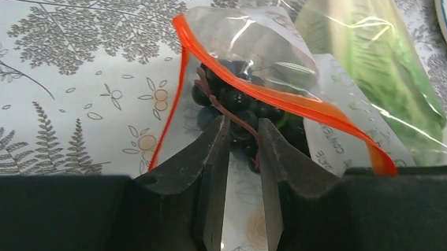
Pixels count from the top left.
> From the wrist camera view, how far is the zip-top bag seen at <252, 46> from the fingertips?
1.5 in
